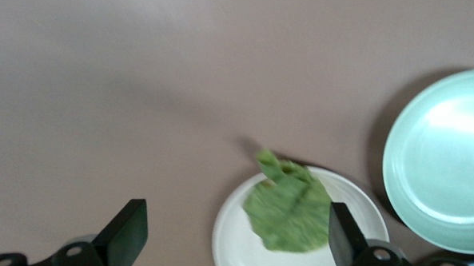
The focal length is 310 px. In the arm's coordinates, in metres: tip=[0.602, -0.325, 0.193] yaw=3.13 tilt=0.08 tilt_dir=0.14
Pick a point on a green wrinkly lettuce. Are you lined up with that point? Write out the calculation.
Green wrinkly lettuce: pixel (286, 208)
Where the gripper would land: (262, 136)
Error right in the image ≈ 0.026 m
Error up in the image ≈ -0.077 m
Image right, in the arm's axes = (cos(yaw), sin(yaw)) = (cos(3.13), sin(3.13)) = (-1.000, 0.012)
Image up, in the arm's axes = (-sin(yaw), cos(yaw)) = (-0.012, -1.000)
Move = error right · image right + error up · image up = 0.026 · (-1.000, 0.012) + (-0.077) · (-0.012, -1.000) = (-0.025, 0.077) m
Goal = tip + move = (0.602, -0.325) + (-0.025, 0.077) = (0.577, -0.248) m
Length of the move = √((-0.025)² + 0.077²) = 0.081 m
Lined up (within 0.02 m)? 0.081 ≥ 0.02, so no
